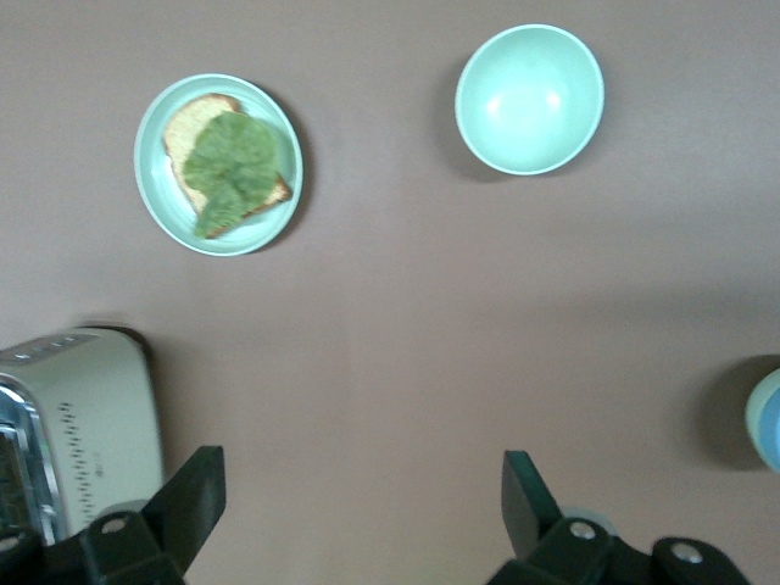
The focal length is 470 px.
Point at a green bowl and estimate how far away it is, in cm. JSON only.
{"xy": [529, 96], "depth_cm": 48.3}
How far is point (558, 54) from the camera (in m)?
0.45
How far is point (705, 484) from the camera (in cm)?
55.4
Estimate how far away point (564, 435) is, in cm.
56.4
